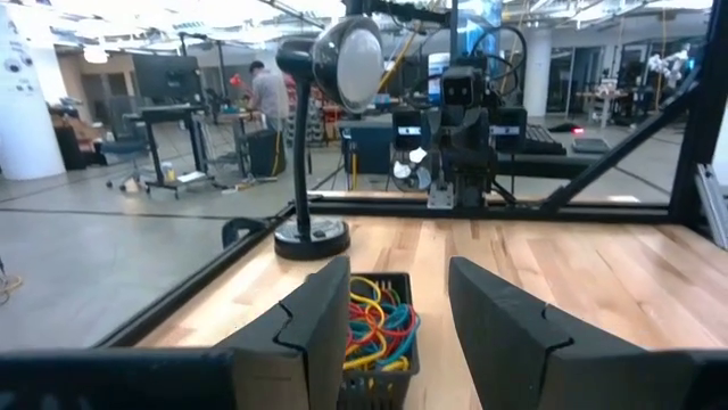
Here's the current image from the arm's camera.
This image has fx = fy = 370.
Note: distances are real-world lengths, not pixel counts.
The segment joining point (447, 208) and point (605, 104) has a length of 4.04 metres.
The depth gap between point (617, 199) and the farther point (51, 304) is 1.33 metres.
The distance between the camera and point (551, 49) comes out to 3.80 metres.
